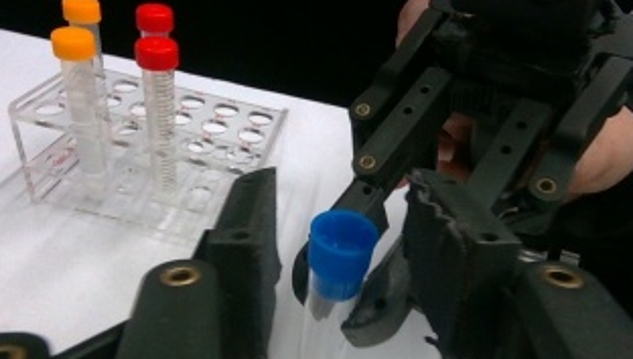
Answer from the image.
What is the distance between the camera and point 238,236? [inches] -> 3.0 in.
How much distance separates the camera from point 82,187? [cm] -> 29.4 cm.
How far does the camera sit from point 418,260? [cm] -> 9.1 cm.
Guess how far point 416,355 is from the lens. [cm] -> 25.5 cm.
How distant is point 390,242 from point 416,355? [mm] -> 92 mm.
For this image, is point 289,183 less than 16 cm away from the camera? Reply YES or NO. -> NO.
